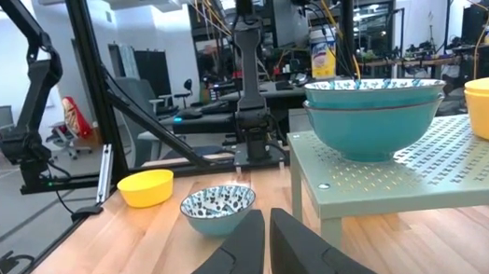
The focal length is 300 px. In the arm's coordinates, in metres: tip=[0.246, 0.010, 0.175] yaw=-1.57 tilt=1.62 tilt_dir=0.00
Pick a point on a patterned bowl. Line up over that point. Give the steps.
Patterned bowl: at (366, 93)
Where the gripper would land: below the picture
Gap right in the picture ≈ 0.089 m
Gap up in the picture ≈ 0.136 m
Picture right, in the arm's axes = (cos(yaw), sin(yaw)) = (cos(-1.57), sin(-1.57)) = (0.001, -1.000)
Picture up, in the arm's axes = (-sin(yaw), cos(yaw)) = (1.000, 0.001)
Move = gap right · picture right + gap up · picture up = 0.089 · (0.001, -1.000) + 0.136 · (1.000, 0.001) = (0.136, -0.089) m
Target = tip + move = (0.246, 0.010) + (0.136, -0.089) = (0.382, -0.079) m
Length of the move = √(0.136² + (-0.089)²) = 0.163 m
Lined up before moving (within 0.02 m)? 0.163 ≥ 0.02, so no
